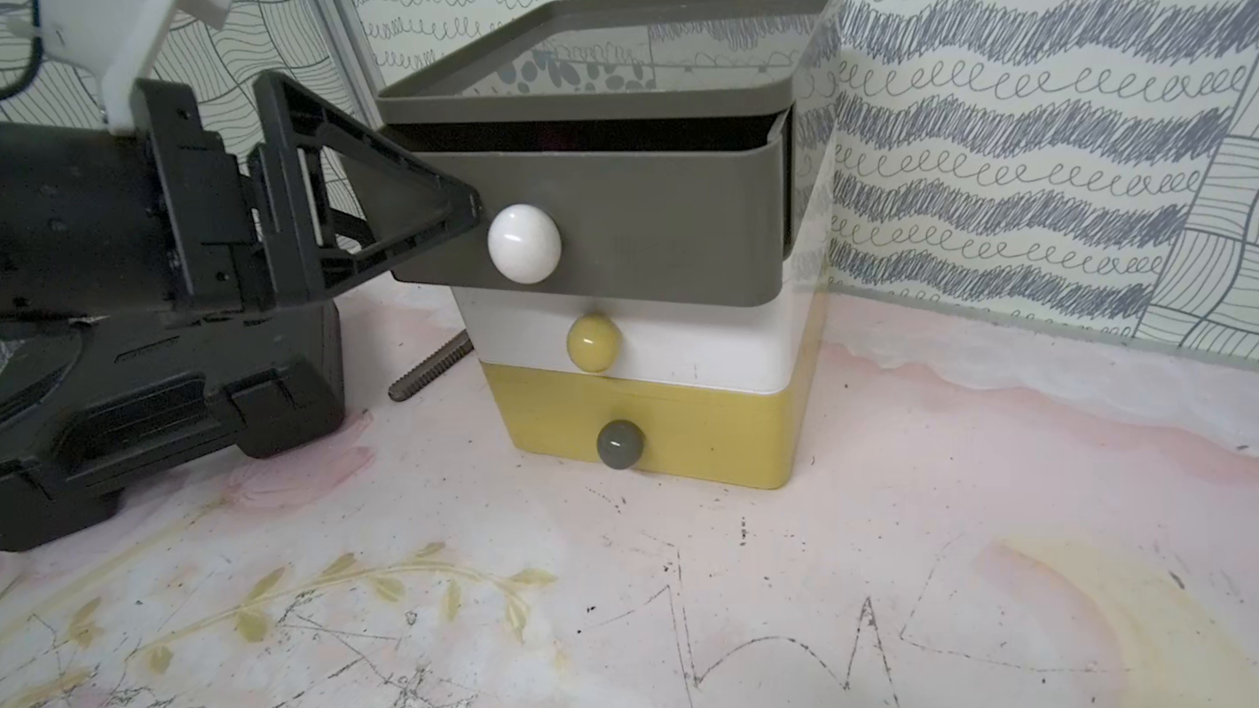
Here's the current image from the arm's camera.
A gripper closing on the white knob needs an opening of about 1.3 in.
